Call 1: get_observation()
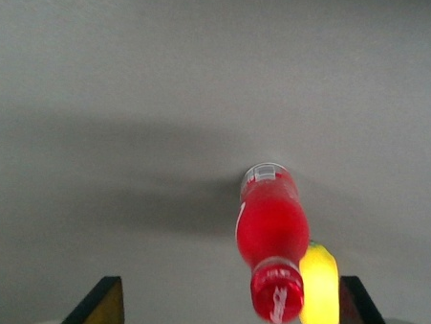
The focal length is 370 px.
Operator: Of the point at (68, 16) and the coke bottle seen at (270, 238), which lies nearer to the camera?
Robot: coke bottle seen at (270, 238)
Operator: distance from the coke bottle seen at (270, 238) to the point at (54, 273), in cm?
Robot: 27.1
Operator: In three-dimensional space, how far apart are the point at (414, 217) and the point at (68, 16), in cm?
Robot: 36.6
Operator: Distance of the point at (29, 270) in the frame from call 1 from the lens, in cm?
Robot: 38.9
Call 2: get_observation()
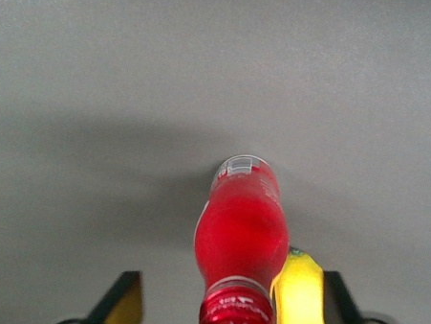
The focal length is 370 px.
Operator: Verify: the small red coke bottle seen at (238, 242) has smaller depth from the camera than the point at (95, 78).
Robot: Yes.
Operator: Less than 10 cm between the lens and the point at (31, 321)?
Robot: No.
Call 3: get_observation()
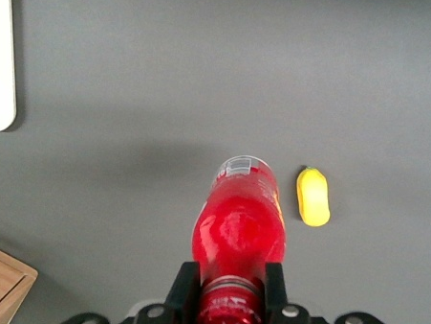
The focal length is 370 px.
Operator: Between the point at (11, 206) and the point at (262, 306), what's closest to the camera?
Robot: point at (262, 306)
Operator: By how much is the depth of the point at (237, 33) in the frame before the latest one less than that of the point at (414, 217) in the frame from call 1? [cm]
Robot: 7.4
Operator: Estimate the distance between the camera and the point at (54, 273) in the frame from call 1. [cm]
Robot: 38.8
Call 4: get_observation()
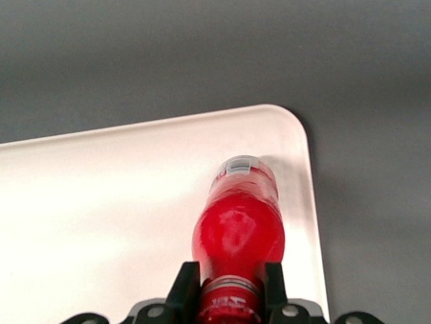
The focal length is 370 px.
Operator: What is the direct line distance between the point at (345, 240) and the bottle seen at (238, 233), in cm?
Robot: 18.9
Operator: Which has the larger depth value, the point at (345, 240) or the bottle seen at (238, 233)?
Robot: point at (345, 240)
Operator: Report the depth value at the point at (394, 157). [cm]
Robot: 30.2
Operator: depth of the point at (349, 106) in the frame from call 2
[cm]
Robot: 27.4
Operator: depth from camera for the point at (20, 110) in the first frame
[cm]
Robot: 35.0
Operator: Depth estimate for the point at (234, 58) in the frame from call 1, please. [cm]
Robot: 32.2
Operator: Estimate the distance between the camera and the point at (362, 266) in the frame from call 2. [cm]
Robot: 30.4
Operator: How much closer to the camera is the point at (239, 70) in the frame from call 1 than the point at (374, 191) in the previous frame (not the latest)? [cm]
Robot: 20.9
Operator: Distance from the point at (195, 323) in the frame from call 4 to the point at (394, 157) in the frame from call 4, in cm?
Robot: 24.4
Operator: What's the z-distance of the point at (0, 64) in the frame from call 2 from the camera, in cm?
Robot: 28.5
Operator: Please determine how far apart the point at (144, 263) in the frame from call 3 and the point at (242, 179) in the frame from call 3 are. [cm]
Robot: 42.3
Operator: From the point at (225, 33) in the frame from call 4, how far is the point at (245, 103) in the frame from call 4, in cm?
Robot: 6.4
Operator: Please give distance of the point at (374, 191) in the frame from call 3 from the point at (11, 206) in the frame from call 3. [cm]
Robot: 54.6
